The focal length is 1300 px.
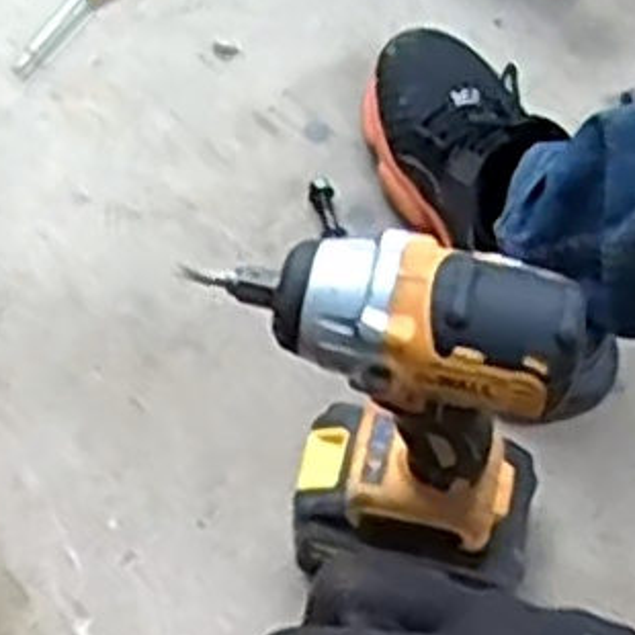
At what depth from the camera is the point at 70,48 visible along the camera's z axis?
0.919m

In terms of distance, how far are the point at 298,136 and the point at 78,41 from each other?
17.6cm

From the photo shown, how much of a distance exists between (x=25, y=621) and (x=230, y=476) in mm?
134

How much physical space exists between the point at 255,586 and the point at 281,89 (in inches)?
14.07

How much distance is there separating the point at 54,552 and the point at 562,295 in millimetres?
359

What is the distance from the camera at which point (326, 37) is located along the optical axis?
3.088 ft

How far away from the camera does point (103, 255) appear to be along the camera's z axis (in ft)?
2.736

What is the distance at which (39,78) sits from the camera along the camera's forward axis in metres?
0.906

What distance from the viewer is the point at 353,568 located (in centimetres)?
28.3

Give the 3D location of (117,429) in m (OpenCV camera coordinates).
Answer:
(-0.117, 0.065, 0.781)

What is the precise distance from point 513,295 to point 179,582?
12.08 inches

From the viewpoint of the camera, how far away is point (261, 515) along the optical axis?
75.2 cm

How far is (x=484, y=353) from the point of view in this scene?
513 mm

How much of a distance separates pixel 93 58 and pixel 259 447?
0.323m

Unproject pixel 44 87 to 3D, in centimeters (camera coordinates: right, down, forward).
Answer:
(-19.1, -16.1, 90.4)

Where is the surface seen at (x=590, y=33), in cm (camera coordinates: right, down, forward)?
(20.1, -20.8, 94.0)

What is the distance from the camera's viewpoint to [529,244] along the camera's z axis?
2.211ft

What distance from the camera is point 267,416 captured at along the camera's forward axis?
2.545 feet
